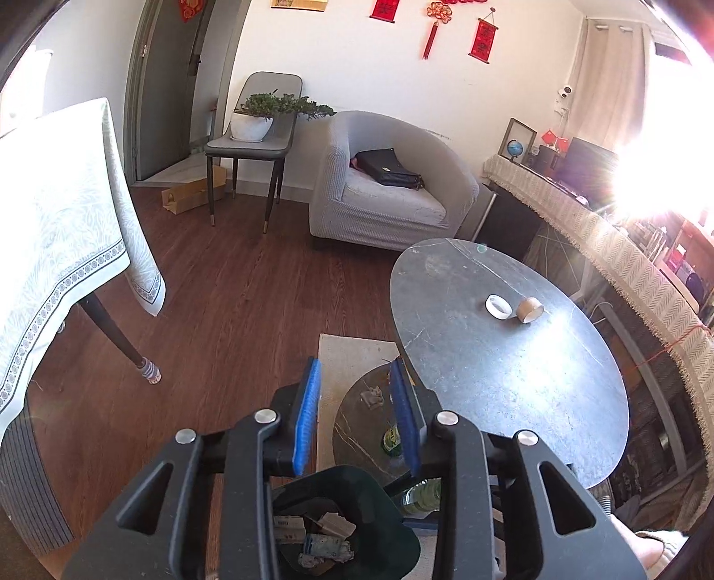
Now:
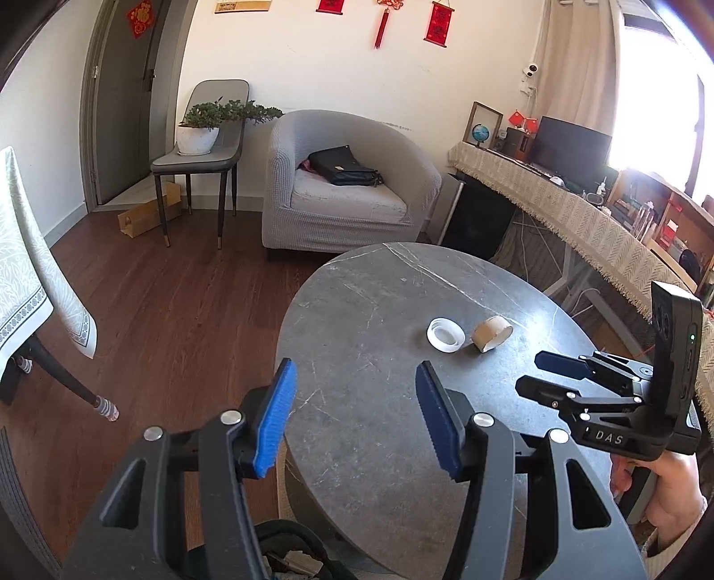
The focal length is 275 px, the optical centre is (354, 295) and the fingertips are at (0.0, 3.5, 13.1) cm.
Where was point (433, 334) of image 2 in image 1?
[490, 305]
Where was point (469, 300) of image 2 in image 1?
[511, 288]
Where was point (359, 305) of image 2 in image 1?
[437, 279]
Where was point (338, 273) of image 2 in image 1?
[420, 256]
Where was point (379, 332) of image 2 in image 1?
[455, 299]
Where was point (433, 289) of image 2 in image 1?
[485, 276]
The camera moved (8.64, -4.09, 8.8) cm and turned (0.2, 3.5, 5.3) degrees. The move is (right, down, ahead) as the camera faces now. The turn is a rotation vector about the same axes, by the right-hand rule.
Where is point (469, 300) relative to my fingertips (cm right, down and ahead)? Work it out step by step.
In image 1: (511, 288)
Lens distortion: too large to triangulate
Depth ≈ 34.3 cm
Right of the camera ≈ 15.3 cm
Down from the camera ≈ 0.6 cm
Offset = (right, down, depth) − fingertips = (15.3, 0.6, 34.3) − (0.0, 3.5, 13.1) = (15.3, -2.9, 21.2) cm
Between the fingers? no
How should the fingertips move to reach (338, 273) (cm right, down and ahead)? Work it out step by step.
In image 1: (420, 256)
Lens distortion: small
With the camera's turn undone = (420, 256) rotated by (-0.2, -3.5, -5.3) degrees = (399, 252)
Shift in x = 399 − 338 = 61 px
Pixels from centre = 399 − 354 = 45 px
Depth = (focal length × move right − pixels from centre × move ahead) / shift = (275 × 8.64 − 45 × 8.8) / 61 = (2376 − 396) / 61 = 1980 / 61 = 32.5 cm
Right of the camera = (x − centre x) × depth / focal length = (338 − 354) × 32.5 / 275 = -1.9 cm
Down from the camera = (y − centre y) × depth / focal length = (273 − 295) × 32.5 / 275 = -2.6 cm
Offset = (right, down, depth) − fingertips = (-1.9, -2.6, 32.5) − (0.0, 3.5, 13.1) = (-1.9, -6.1, 19.4) cm
Between the fingers? no
